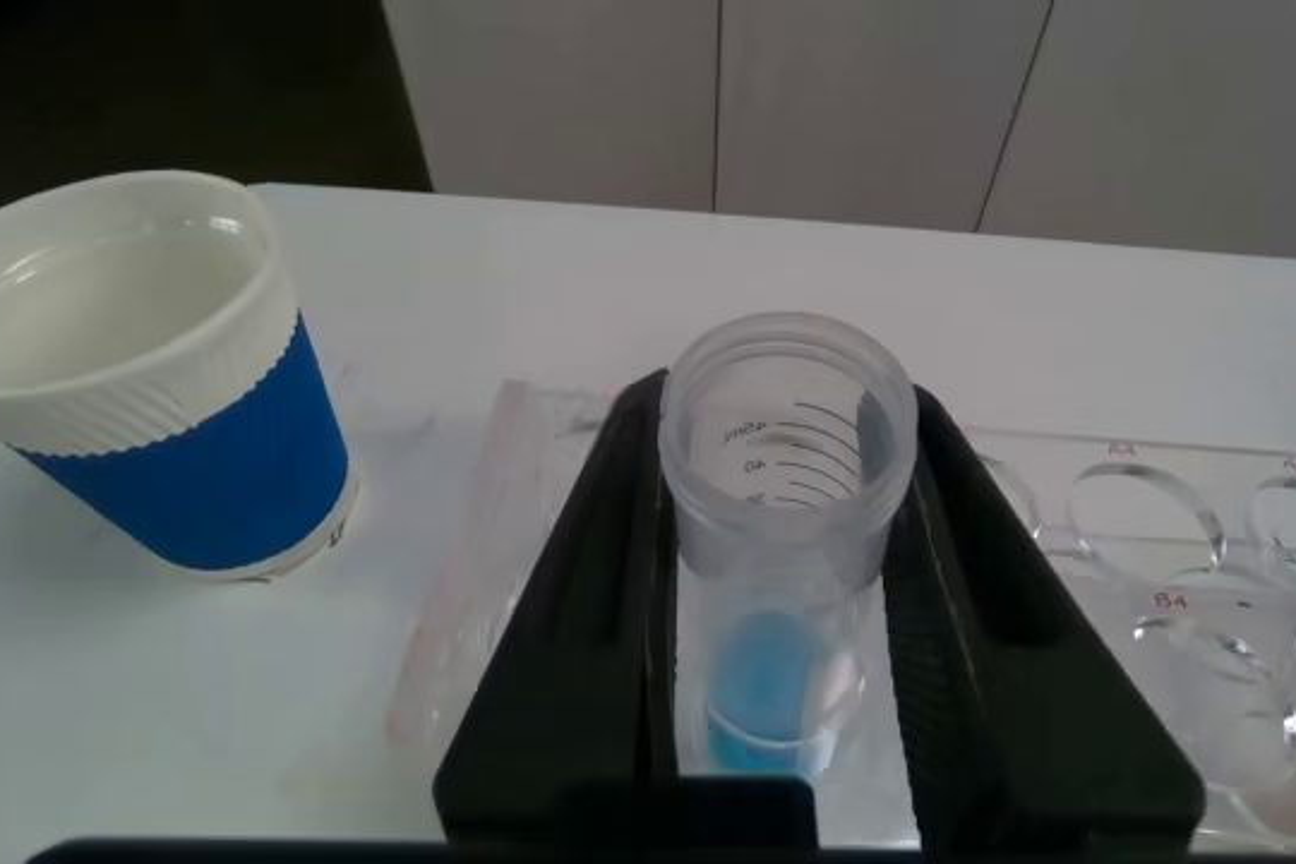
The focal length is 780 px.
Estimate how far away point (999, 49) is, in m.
0.937
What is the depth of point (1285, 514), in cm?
23.2
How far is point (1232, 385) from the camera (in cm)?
26.5
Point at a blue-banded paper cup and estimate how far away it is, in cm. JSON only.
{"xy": [135, 409], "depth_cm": 15.9}
